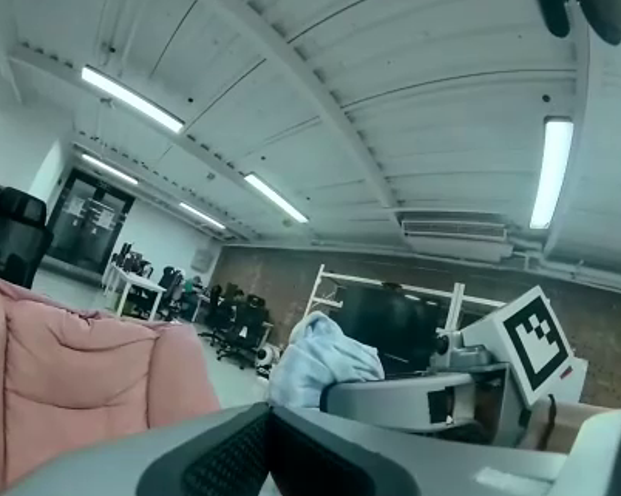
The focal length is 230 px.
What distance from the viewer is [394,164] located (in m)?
2.61

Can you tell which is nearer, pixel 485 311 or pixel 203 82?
pixel 203 82

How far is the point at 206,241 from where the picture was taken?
4640 mm

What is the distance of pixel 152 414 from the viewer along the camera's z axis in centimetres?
40.3

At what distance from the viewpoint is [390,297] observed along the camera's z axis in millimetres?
2952

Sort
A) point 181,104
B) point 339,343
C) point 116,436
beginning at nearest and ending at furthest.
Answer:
1. point 339,343
2. point 116,436
3. point 181,104

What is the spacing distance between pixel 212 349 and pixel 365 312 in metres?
2.46

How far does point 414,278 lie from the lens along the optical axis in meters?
3.54

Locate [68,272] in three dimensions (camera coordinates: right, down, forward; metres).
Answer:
(-4.751, 0.249, 3.158)

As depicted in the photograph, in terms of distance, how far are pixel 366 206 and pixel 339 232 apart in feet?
3.38

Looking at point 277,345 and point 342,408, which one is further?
point 277,345

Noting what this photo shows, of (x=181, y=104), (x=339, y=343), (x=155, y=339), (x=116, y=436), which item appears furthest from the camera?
(x=181, y=104)

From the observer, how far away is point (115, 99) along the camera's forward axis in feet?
6.40

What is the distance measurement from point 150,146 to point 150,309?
273.6cm

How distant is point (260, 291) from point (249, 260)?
32.71 inches

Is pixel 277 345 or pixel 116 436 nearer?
pixel 116 436

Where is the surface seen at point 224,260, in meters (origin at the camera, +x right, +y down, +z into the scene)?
(-2.062, 0.258, 5.389)

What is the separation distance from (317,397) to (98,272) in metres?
5.51

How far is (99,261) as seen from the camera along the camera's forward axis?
11.858 feet

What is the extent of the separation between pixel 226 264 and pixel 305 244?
2014 mm

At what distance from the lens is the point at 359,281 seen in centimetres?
339.2

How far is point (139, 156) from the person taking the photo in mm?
3656

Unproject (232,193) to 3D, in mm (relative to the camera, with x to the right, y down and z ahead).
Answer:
(-1432, -1055, 4257)
